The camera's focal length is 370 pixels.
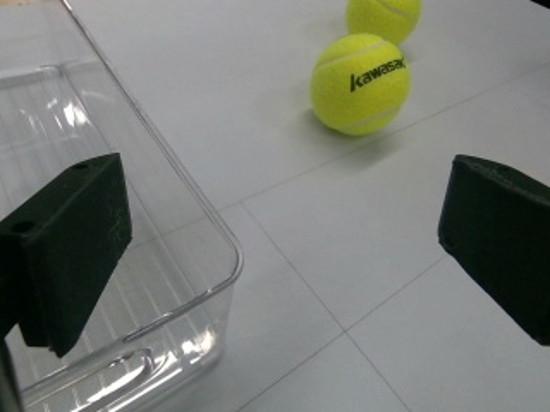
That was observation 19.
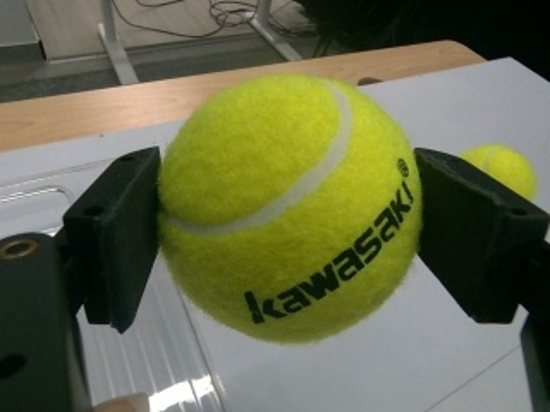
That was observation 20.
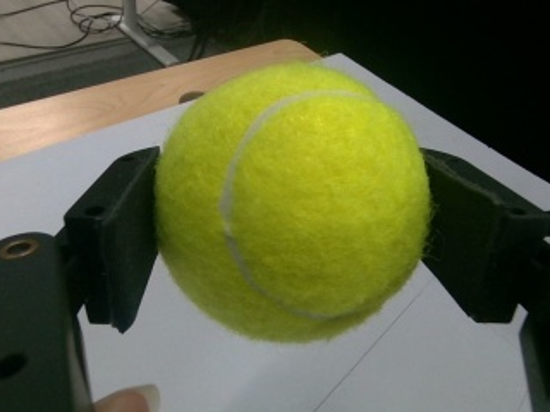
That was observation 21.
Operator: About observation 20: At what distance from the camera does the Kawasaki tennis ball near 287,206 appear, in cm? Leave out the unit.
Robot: 8.0
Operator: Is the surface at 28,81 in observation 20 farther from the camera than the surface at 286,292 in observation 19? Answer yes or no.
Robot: Yes
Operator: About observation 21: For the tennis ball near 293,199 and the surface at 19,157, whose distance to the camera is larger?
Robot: surface at 19,157
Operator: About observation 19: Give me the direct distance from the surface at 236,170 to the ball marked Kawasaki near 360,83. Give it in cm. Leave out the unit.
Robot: 9.3
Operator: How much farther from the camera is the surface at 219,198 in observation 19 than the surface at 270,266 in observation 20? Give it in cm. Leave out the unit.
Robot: 13.6
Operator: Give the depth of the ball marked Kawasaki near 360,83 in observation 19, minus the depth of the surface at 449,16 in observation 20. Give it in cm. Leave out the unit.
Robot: -113.3
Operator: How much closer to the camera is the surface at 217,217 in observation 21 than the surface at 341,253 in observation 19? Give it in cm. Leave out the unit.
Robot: 12.4
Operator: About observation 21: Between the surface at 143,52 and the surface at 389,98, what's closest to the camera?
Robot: surface at 389,98
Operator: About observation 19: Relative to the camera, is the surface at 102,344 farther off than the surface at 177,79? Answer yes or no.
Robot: No
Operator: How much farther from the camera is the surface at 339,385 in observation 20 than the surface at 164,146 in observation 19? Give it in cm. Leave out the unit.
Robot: 9.0
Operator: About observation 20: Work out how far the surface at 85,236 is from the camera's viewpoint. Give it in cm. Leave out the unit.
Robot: 7.4
